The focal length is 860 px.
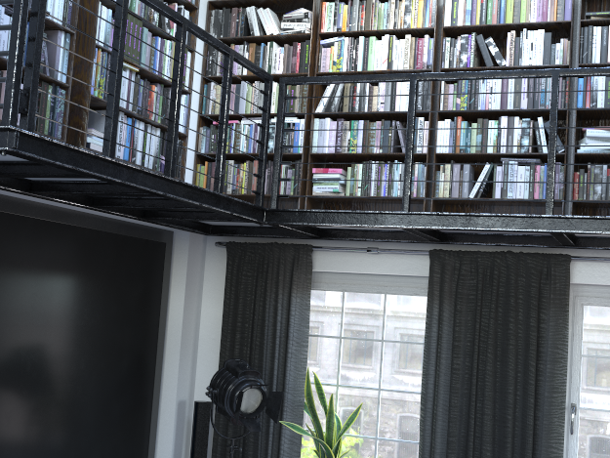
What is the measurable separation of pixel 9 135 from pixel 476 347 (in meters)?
3.34

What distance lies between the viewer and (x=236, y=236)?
6492mm

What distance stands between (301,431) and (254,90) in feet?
7.98

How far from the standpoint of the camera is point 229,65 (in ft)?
16.1

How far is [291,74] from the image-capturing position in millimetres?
6162

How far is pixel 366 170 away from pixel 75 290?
203cm

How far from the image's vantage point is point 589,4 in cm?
566

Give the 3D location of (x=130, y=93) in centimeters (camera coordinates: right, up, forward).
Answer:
(-102, 80, 518)

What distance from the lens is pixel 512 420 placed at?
17.9 ft

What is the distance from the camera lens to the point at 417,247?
594cm

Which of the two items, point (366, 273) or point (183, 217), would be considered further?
point (366, 273)

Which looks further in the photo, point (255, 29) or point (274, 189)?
point (255, 29)

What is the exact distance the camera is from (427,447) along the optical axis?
566cm

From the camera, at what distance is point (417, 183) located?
18.8 ft

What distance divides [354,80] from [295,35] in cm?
111

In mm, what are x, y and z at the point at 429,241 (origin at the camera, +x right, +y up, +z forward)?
(849, -86, 5829)

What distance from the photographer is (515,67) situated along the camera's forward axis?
5544mm

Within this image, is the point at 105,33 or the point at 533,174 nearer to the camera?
the point at 105,33

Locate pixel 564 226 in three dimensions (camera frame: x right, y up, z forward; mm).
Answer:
(1429, 17, 4673)

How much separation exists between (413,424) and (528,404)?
909 mm

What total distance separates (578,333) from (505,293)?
554mm

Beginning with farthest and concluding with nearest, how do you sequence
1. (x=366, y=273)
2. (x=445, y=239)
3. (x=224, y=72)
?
(x=366, y=273) → (x=445, y=239) → (x=224, y=72)

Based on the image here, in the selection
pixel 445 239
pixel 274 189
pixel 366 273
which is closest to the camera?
pixel 274 189
